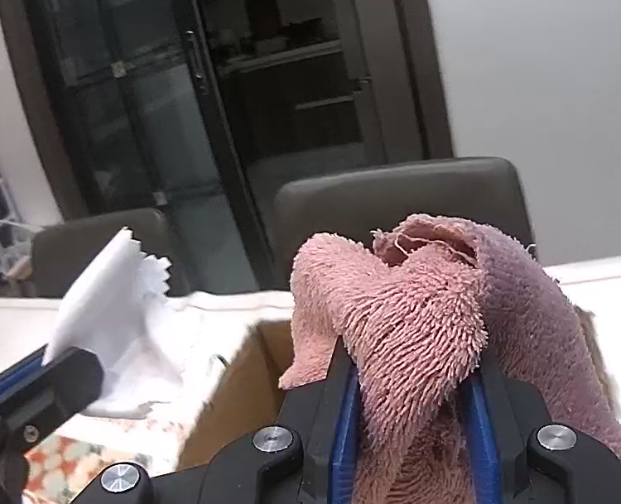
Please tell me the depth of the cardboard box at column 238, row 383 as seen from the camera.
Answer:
~345mm.
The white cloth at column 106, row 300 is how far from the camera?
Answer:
~170mm.
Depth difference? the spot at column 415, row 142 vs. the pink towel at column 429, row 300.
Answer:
~1422mm.
